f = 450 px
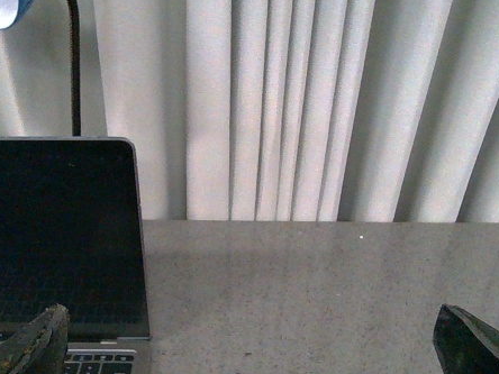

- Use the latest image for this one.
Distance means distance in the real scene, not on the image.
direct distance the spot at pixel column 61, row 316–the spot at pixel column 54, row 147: 0.241 m.
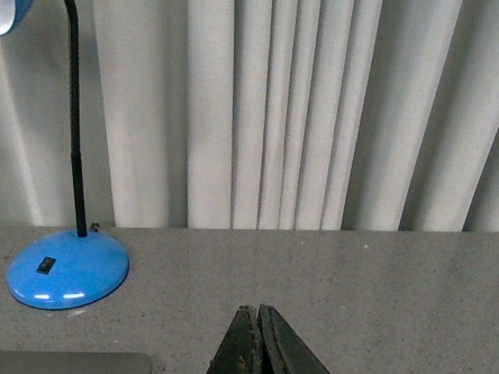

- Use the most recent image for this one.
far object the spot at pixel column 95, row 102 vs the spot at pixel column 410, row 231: The spot at pixel column 410, row 231.
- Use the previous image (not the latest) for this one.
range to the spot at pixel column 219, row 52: 0.509 m.
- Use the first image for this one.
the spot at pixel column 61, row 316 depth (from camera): 0.090 m.
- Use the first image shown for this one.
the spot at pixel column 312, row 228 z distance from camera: 0.629 m.
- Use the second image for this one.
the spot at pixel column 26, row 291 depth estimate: 0.453 m.
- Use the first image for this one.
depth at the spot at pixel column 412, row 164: 0.649 m.
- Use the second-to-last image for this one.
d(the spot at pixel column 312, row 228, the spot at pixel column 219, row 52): 0.269 m.
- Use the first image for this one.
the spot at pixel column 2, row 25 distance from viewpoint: 0.375 m.
